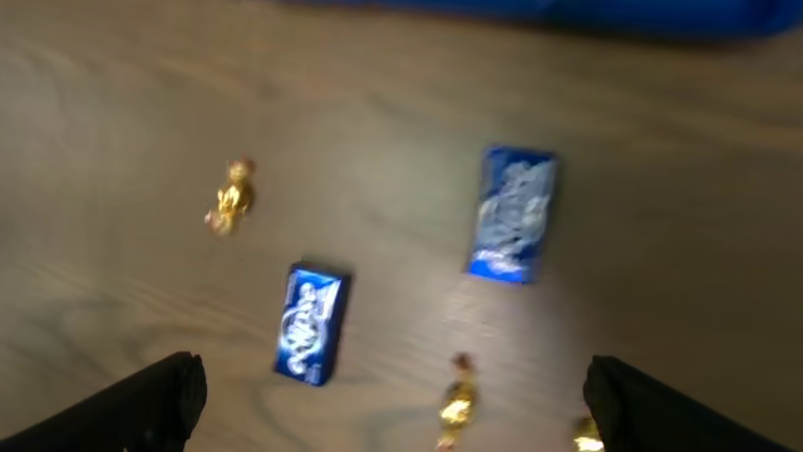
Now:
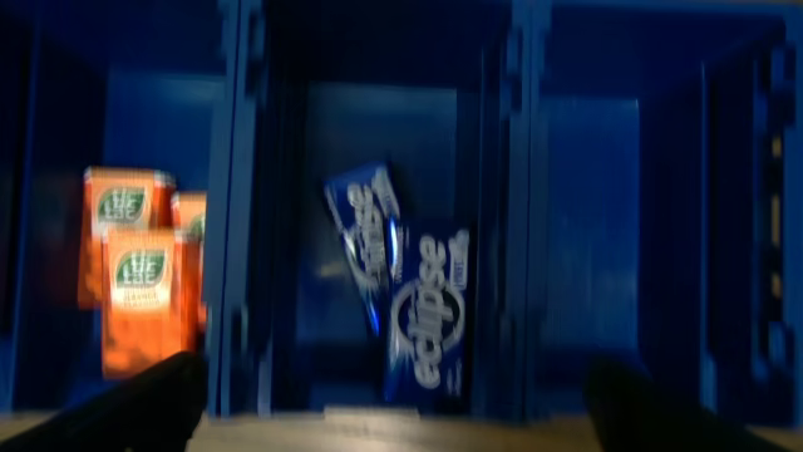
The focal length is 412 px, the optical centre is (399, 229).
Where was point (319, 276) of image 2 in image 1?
out of view
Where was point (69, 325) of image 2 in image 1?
out of view
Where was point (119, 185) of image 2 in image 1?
out of view
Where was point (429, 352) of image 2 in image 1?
out of view
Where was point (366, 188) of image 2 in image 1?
out of view
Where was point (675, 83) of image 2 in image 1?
out of view
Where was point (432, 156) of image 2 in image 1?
out of view
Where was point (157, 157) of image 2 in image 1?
out of view
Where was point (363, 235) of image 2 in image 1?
out of view
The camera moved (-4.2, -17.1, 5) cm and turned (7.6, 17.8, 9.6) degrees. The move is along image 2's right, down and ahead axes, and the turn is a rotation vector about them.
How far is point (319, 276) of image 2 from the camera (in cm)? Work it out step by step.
Same point in image 1: out of view, so can't triangulate
Depth by eye ~ 21.3 cm
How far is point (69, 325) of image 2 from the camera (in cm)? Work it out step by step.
Same point in image 1: out of view, so can't triangulate
Depth by eye ~ 18.1 cm
